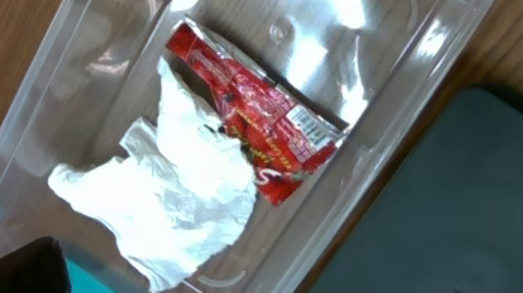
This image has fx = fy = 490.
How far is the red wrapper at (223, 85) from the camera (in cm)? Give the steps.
Physical span ≈ 12.8 cm
Edge pixels: (173, 35), (311, 173)
Span in pixels = √((311 - 173)² + (173 - 35)²) = 195 px
Depth = focal length · physical span / span in pixels = 490 · 12.8 / 195 = 32.2 cm
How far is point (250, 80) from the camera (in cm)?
32.0
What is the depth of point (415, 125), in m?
0.334
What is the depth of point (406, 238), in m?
0.341
